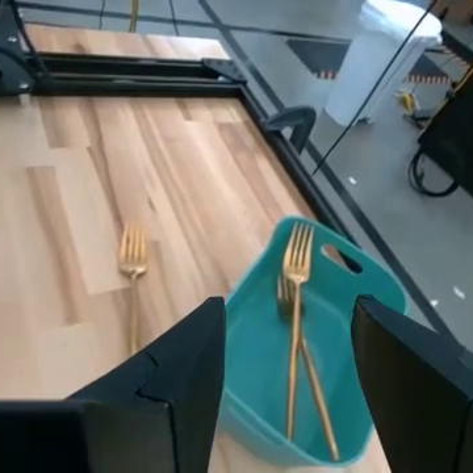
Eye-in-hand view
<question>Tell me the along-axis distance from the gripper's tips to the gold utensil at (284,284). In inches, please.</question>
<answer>11.9in</answer>
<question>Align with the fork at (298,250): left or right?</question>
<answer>Right</answer>
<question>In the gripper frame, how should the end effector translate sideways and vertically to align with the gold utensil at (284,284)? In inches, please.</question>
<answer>Right by 0.8in, then down by 5.7in</answer>
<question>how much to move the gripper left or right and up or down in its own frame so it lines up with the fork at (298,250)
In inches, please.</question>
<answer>Right by 1.4in, then down by 4.1in</answer>
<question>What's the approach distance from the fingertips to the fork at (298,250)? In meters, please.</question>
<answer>0.300m</answer>
